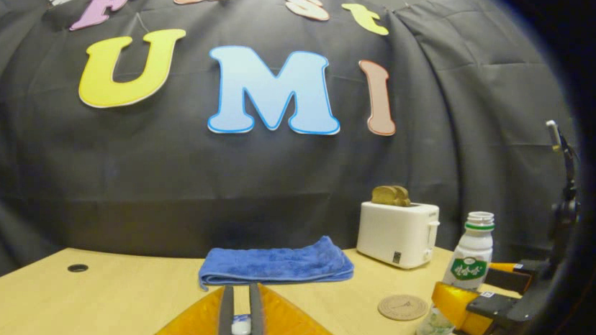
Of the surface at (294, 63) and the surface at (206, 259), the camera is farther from the surface at (294, 63).
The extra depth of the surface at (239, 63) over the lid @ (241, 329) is 57 centimetres.
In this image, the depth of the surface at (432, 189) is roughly 81 centimetres.
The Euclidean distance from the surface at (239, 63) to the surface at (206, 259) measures 65 centimetres.
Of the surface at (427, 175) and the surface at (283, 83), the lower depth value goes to the surface at (283, 83).
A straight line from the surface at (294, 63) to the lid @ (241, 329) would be 77 centimetres long.
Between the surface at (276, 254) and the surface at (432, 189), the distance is 67 centimetres.
